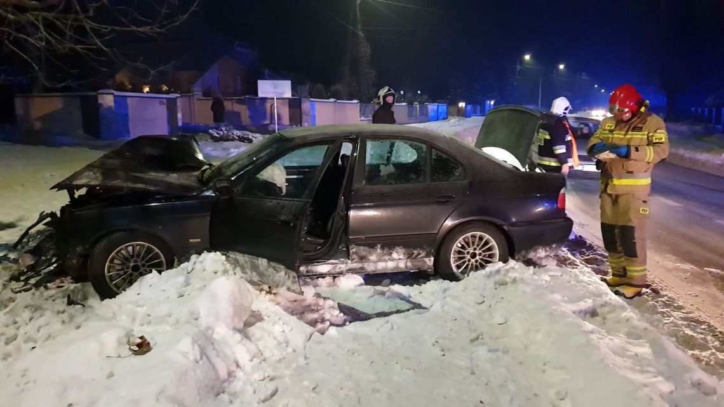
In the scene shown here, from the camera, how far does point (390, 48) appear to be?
180ft

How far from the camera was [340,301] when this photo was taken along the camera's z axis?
4582 millimetres

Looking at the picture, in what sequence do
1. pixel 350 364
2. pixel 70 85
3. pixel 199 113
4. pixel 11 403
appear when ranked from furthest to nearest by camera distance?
pixel 199 113 → pixel 70 85 → pixel 350 364 → pixel 11 403

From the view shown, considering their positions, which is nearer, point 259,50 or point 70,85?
point 70,85

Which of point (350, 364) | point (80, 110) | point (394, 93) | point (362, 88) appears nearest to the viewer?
point (350, 364)

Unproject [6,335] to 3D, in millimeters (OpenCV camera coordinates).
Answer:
(-2586, 960, 3729)

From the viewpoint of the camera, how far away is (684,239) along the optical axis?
7.03 metres

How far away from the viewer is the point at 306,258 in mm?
4668

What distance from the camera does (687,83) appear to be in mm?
36250

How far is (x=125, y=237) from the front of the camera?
447 cm

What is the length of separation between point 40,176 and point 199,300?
8.77m

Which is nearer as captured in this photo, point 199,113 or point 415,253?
point 415,253

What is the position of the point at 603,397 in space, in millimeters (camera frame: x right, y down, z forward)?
(1363, 1092, 2895)

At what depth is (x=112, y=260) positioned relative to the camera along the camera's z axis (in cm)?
451

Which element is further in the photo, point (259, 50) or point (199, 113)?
point (259, 50)

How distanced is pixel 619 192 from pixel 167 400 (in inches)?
175

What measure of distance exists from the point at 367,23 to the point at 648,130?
39757 mm

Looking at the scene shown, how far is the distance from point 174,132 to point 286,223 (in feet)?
62.0

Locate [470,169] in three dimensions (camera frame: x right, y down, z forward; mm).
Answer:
(1076, -339, 5070)

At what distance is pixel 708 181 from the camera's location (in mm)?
13172

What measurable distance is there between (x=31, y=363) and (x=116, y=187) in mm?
1837

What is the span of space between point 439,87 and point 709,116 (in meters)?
35.2

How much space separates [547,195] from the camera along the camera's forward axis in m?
5.18
